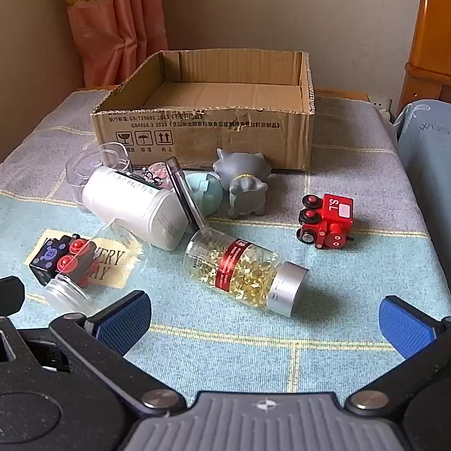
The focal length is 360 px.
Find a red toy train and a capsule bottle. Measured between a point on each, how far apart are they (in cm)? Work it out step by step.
Red toy train: pixel (326, 220), depth ≈ 32.2 cm
Capsule bottle: pixel (245, 268), depth ≈ 26.0 cm
Offset across the image ≈ 7.8 cm
Depth offset = 32.2 − 26.0 = 6.2 cm
Distance = √(offset across the image² + depth offset²) = √(7.8² + 6.2²) = 10.0 cm
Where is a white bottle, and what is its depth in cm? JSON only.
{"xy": [133, 206], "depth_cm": 27.9}
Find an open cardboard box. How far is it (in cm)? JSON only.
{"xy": [207, 116], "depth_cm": 36.3}
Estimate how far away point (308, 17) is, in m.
0.937
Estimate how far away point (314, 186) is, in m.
0.398
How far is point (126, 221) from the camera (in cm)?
28.3
